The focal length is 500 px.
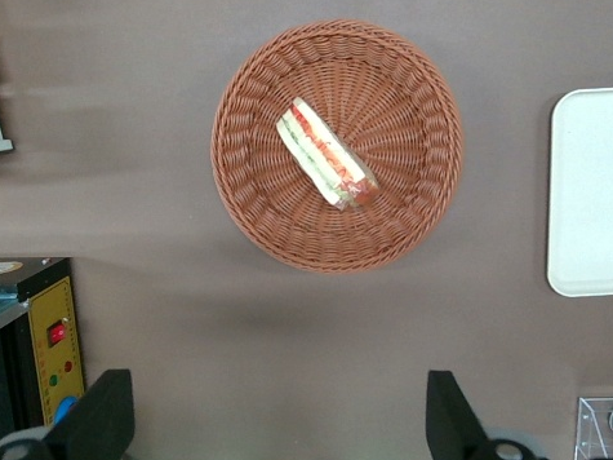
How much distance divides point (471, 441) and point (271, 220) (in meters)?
0.534

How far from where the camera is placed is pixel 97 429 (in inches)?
5.02

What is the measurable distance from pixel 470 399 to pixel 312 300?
0.867 ft

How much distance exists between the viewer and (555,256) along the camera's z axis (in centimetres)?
64.6

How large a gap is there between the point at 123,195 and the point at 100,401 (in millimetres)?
574

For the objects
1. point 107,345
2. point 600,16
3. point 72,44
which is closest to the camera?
point 600,16

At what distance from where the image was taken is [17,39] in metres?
0.629

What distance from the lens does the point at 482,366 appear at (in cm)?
68.8

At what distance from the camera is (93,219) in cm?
67.5

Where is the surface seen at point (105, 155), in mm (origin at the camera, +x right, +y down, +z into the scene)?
(-261, -97, 654)

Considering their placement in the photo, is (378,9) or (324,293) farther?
(324,293)

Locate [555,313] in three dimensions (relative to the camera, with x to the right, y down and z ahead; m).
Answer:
(0.336, 0.112, 0.666)

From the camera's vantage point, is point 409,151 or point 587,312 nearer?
point 409,151

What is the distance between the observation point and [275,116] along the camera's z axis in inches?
24.38

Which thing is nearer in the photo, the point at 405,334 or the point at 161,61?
the point at 161,61

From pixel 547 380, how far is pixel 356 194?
0.409 meters

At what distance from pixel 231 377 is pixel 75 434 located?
24.45 inches

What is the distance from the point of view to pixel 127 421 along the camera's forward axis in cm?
14.7

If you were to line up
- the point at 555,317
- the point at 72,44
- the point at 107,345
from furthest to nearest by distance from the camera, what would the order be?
1. the point at 107,345
2. the point at 555,317
3. the point at 72,44

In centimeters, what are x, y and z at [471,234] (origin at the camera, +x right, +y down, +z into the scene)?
(21.6, 0.6, 64.9)

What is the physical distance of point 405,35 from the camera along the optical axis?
23.59 inches

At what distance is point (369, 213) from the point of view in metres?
0.637

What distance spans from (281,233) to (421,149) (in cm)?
20.2
